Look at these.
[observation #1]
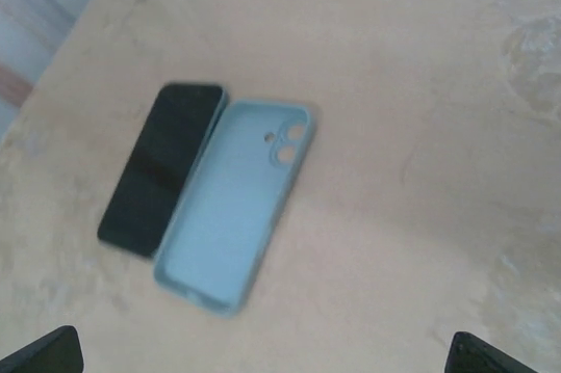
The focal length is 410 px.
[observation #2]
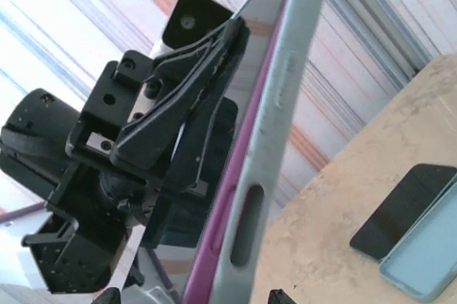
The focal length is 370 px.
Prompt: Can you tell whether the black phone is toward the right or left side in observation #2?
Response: right

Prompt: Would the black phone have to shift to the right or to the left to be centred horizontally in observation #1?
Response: right

